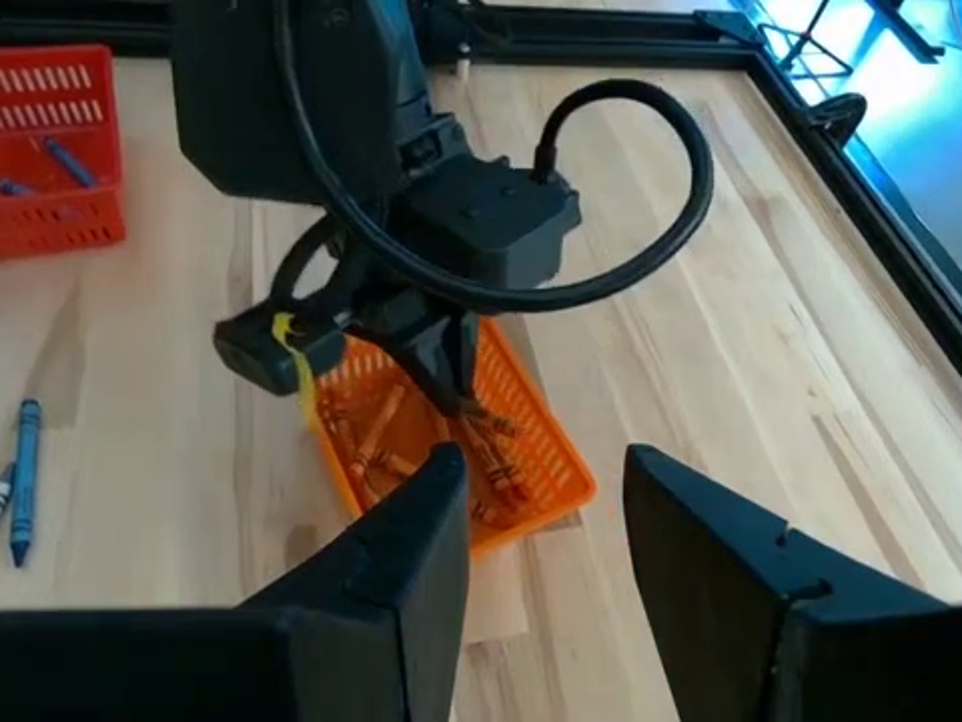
Query: Range to the orange basket at (355, 384)?
A: 21.5 cm B: 38.6 cm
Result: B
Query: How far laterally do the gripper fingers have to travel to be aligned with the orange basket at (355, 384)?
A: left 9.4 cm B: right 9.4 cm
Result: A
